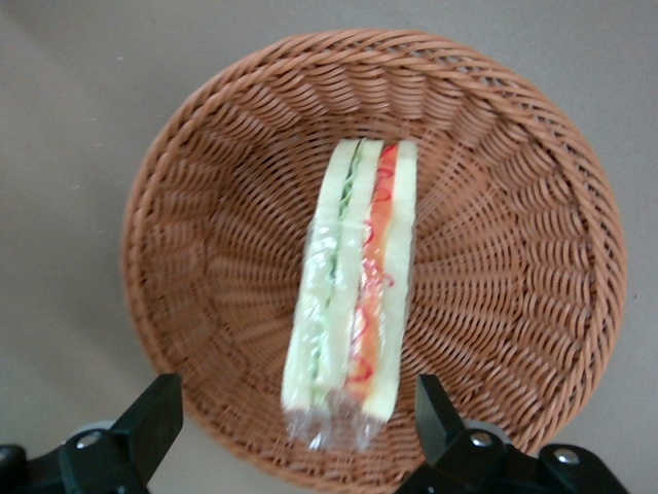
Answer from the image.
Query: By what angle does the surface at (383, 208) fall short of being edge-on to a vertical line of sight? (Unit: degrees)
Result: 42
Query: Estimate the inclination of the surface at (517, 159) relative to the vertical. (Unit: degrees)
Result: 25
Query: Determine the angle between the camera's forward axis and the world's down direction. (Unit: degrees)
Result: 17
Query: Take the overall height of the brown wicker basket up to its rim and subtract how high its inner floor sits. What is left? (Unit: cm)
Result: 4.9
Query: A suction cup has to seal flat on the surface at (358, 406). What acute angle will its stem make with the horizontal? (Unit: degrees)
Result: 80
